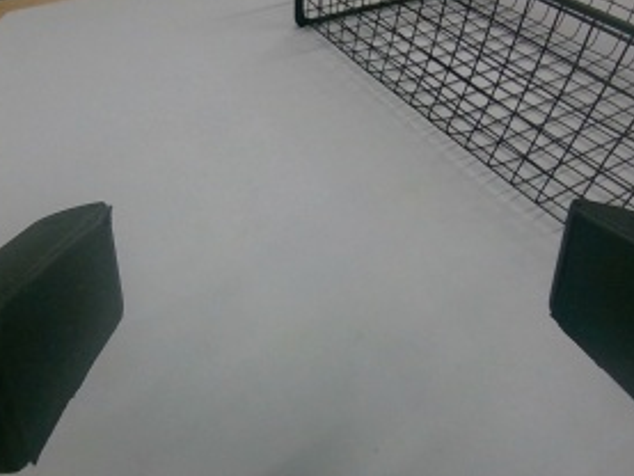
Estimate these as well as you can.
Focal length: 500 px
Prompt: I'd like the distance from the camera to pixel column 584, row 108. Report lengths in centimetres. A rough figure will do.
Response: 26 cm

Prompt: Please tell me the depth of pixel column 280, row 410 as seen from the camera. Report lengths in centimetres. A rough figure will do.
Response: 14 cm

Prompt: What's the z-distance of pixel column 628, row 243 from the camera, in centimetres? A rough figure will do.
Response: 7 cm

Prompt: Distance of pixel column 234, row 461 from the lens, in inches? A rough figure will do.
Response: 5 in

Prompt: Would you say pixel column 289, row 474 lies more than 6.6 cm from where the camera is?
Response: Yep

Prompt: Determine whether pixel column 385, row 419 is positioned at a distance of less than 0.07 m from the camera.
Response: Nope

